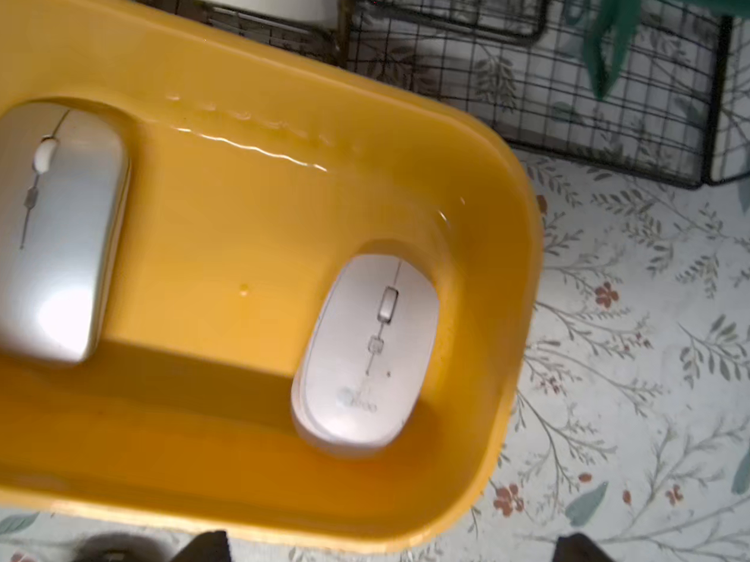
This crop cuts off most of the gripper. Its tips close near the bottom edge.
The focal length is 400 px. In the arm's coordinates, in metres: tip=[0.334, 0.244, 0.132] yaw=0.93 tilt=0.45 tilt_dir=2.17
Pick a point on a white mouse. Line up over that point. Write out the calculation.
White mouse: at (358, 379)
Going straight down, the gripper lands at: (367, 429)
Gap right in the image ~ -0.004 m
Gap up in the image ~ 0.022 m
Image right, in the arm's axes = (cos(yaw), sin(yaw)) = (cos(0.93), sin(0.93)) = (0.598, 0.802)
Image up, in the arm's axes = (-sin(yaw), cos(yaw)) = (-0.802, 0.598)
Move = gap right * image right + gap up * image up = -0.004 * (0.598, 0.802) + 0.022 * (-0.802, 0.598) = (-0.020, 0.010) m
New position = tip + move = (0.334, 0.244) + (-0.020, 0.010) = (0.314, 0.254) m
Length of the move = sqrt((-0.020)**2 + 0.010**2) = 0.022 m
Lined up before moving (within 0.02 m)? 0.022 >= 0.02, so no
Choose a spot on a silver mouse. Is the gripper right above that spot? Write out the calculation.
Silver mouse: at (37, 237)
Going straight down, the gripper lands at: (367, 429)
Gap right in the image ~ -0.140 m
Gap up in the image ~ 0.082 m
Image right, in the arm's axes = (cos(yaw), sin(yaw)) = (cos(0.93), sin(0.93)) = (0.598, 0.802)
Image up, in the arm's axes = (-sin(yaw), cos(yaw)) = (-0.802, 0.598)
Move = gap right * image right + gap up * image up = -0.140 * (0.598, 0.802) + 0.082 * (-0.802, 0.598) = (-0.149, -0.063) m
New position = tip + move = (0.334, 0.244) + (-0.149, -0.063) = (0.185, 0.181) m
Length of the move = sqrt((-0.149)**2 + (-0.063)**2) = 0.162 m
Lined up (within 0.02 m)? 0.162 >= 0.02, so no
